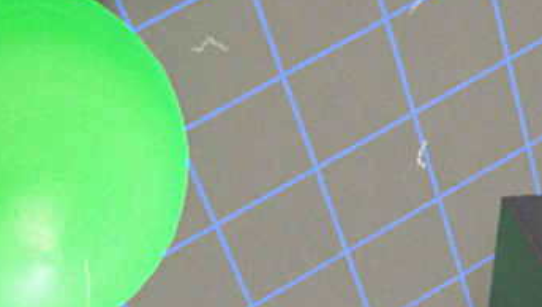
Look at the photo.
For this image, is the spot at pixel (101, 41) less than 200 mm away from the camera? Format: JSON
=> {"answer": true}
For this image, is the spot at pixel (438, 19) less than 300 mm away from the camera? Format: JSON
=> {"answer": true}
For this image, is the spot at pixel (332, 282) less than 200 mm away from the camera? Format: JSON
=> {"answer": false}
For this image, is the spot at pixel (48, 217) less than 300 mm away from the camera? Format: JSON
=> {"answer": true}
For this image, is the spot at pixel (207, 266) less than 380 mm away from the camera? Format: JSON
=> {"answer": true}
